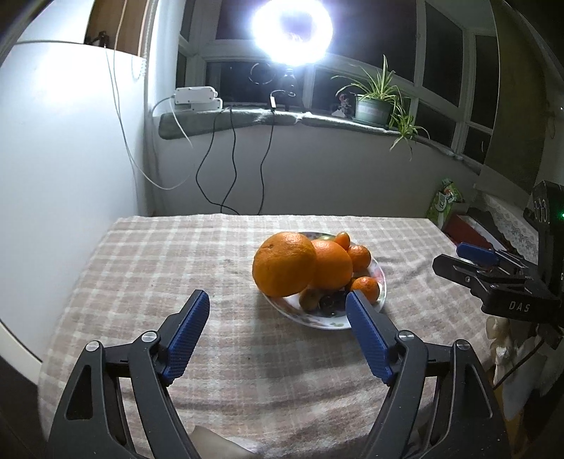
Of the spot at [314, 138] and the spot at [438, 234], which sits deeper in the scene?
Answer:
spot at [314, 138]
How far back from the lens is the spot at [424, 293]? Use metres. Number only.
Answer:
0.288
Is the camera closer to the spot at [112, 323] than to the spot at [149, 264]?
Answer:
yep
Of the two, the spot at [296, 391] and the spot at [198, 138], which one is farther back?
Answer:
spot at [198, 138]
